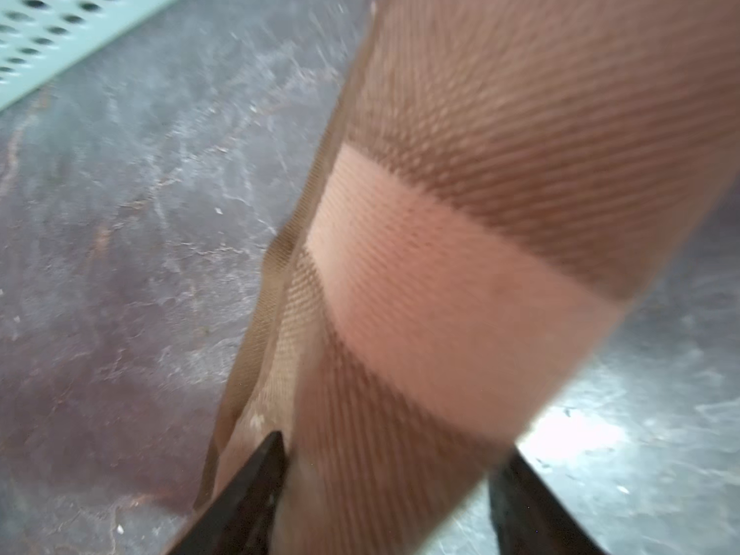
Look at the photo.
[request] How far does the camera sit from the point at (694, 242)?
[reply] Relative to the camera, the point at (694, 242) sits at a depth of 10.7 cm.
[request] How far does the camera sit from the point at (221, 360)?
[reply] Relative to the camera, the point at (221, 360) sits at a depth of 20.7 cm.
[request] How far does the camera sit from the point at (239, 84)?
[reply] Relative to the camera, the point at (239, 84) sits at a depth of 16.9 cm.
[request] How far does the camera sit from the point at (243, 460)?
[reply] Relative to the camera, the point at (243, 460) sits at a depth of 19.5 cm.
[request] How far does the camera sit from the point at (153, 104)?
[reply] Relative to the camera, the point at (153, 104) sits at a depth of 19.6 cm.
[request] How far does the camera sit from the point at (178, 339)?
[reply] Relative to the camera, the point at (178, 339) sits at a depth of 22.0 cm.
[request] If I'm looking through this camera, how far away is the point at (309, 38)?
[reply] The point at (309, 38) is at a depth of 15.0 cm.
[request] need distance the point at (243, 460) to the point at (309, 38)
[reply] Straight-line distance, the point at (243, 460) to the point at (309, 38): 20.8 cm.
